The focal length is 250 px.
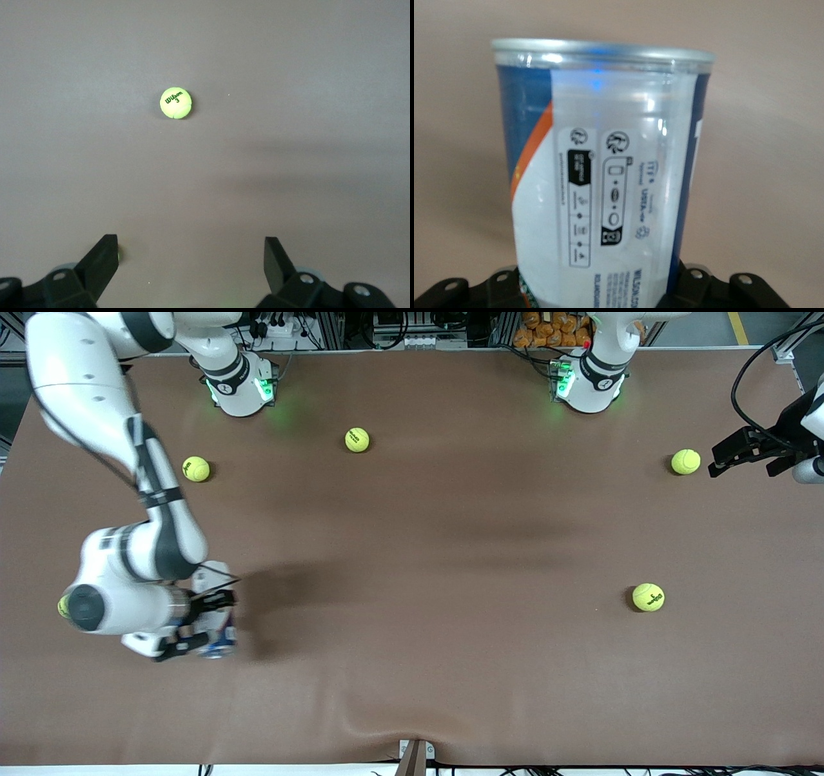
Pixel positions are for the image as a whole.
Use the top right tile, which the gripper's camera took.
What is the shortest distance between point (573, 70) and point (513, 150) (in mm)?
34

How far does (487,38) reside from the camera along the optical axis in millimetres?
232

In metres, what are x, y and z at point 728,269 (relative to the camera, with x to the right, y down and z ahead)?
(0.117, 0.124, 0.266)

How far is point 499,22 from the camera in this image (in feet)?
0.743

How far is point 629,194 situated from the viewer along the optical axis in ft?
0.256

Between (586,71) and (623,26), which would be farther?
(623,26)

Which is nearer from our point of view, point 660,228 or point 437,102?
point 660,228

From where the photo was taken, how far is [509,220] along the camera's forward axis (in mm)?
290

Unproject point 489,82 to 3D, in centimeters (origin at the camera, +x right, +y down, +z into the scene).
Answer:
(-13.0, -7.3, 24.4)

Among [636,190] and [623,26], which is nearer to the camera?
[636,190]

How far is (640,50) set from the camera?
19.6cm

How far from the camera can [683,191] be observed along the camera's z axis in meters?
0.111

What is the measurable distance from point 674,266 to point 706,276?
19 millimetres

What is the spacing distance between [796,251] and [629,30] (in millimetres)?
268

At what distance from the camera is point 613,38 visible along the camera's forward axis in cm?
21.6

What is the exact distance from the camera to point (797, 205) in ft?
0.771

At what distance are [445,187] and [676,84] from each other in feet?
1.019
